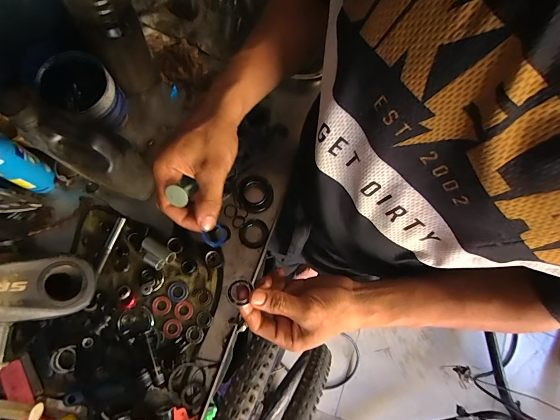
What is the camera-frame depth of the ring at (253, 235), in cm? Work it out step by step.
Edge pixels: (238, 233), (269, 233)
Physical size across the line of sight ≈ 5.0 cm
Apparent size = 269 - 238 = 31 px
Focal length ≈ 320 px
Distance = focal length · physical size / apparent size = 320 · 5.0 / 31 = 51.6 cm
